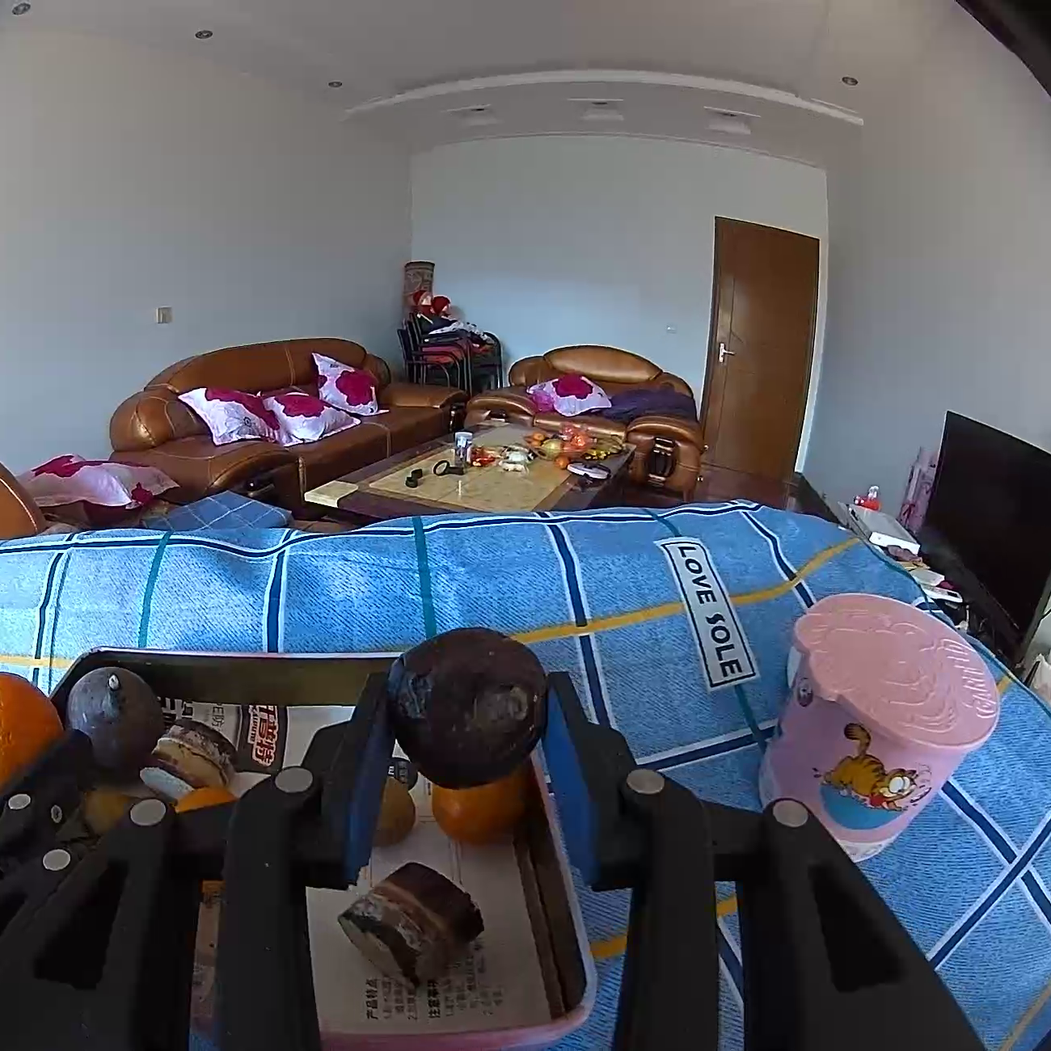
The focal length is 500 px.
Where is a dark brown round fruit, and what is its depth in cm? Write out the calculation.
Position in the image: (469, 691)
Edge pixels: (395, 736), (545, 676)
Size in the image = sqrt((545 - 395)**2 + (736 - 676)**2) = 162 px
Real size ~ 3.6 cm
Distance = focal length * real size / size in the image = 500 * 3.6 / 162 = 11.1 cm
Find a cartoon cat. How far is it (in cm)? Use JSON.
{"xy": [860, 775], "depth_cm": 12.1}
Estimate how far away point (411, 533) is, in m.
0.280
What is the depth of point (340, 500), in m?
1.419
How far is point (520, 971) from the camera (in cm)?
11.7
